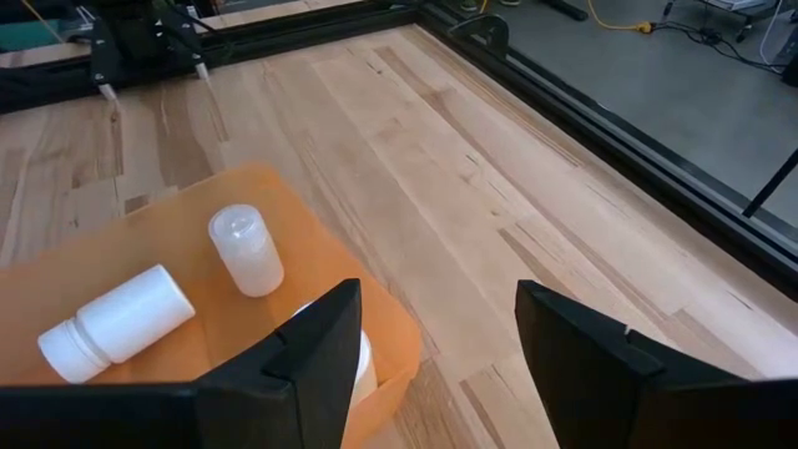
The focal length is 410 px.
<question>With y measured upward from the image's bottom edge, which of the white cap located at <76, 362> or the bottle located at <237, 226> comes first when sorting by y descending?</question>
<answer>The bottle.</answer>
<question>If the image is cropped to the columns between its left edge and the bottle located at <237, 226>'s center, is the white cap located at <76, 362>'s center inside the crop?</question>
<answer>Yes.</answer>
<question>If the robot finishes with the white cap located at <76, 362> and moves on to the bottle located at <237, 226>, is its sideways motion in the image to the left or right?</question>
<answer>Right.</answer>
